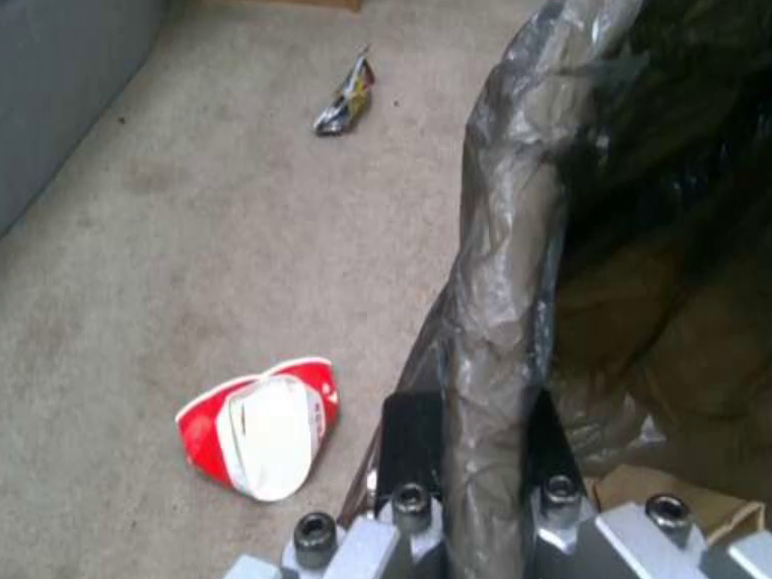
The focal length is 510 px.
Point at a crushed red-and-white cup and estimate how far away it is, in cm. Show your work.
Position in the image: (255, 431)
Endpoints: (189, 461), (337, 412)
Size in pixels = √((337 − 189)² + (461 − 412)²) = 156 px
True size ≈ 14.7 cm
Depth = focal length × true size / size in pixels = 510 × 14.7 / 156 = 48.1 cm
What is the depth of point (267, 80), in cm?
95.2
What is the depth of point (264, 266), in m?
0.668
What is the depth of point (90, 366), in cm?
55.3
